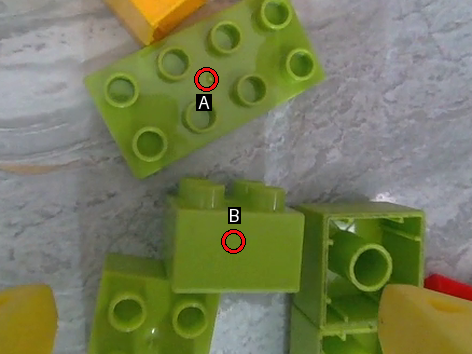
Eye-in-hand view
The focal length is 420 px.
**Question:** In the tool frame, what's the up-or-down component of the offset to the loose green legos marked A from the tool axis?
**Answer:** Go 38 mm up.

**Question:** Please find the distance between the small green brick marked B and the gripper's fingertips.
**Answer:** I estimate 16 mm.

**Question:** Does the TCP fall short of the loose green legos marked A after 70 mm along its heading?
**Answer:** no

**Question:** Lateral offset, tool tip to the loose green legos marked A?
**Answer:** Probably 3 mm left.

